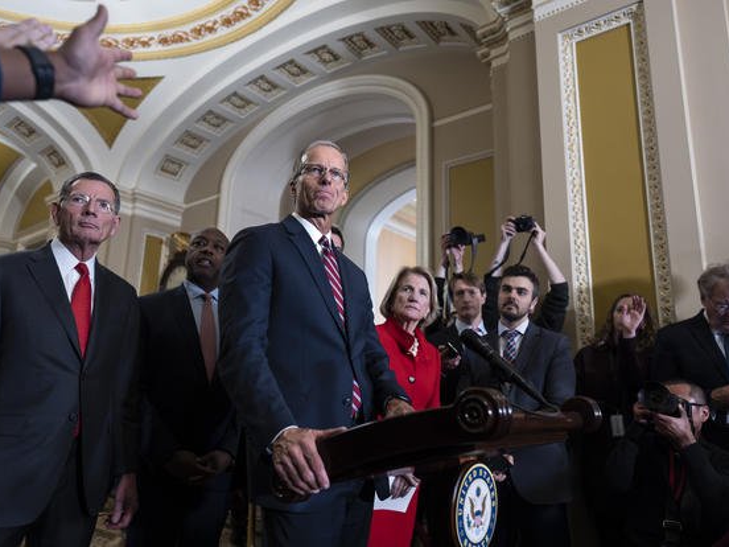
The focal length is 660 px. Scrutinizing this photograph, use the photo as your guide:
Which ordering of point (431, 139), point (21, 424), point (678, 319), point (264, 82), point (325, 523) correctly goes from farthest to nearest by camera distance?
point (264, 82), point (431, 139), point (678, 319), point (21, 424), point (325, 523)

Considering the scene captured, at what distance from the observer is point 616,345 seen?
2.80 metres

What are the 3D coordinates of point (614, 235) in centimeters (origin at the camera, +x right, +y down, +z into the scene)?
(127, -19, 337)

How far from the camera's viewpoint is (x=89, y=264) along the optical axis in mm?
1846

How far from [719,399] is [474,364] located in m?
0.87

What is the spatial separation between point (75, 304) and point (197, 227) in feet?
21.4

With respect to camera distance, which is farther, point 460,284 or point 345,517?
point 460,284

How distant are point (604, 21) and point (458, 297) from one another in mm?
1950

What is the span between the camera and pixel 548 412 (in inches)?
49.2

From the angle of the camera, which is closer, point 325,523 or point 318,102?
point 325,523

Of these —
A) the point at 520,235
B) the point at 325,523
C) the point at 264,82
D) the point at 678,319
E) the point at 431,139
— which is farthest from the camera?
the point at 264,82

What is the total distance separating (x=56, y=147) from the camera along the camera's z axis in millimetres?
7845

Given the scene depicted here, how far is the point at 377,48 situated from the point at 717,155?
4066 mm

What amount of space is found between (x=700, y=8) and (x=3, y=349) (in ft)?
11.7

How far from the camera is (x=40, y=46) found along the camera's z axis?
951 millimetres

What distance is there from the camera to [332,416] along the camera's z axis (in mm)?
1408

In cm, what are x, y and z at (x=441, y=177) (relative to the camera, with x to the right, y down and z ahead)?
(69, -85, 590)

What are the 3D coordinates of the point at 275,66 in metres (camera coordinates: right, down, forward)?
(-0.93, -2.16, 6.91)

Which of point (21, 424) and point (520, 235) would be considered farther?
point (520, 235)

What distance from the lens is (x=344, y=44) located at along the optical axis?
21.4 ft

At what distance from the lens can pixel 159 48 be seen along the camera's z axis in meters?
7.05

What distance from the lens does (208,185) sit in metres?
8.15

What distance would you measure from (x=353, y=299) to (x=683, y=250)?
2.13 m
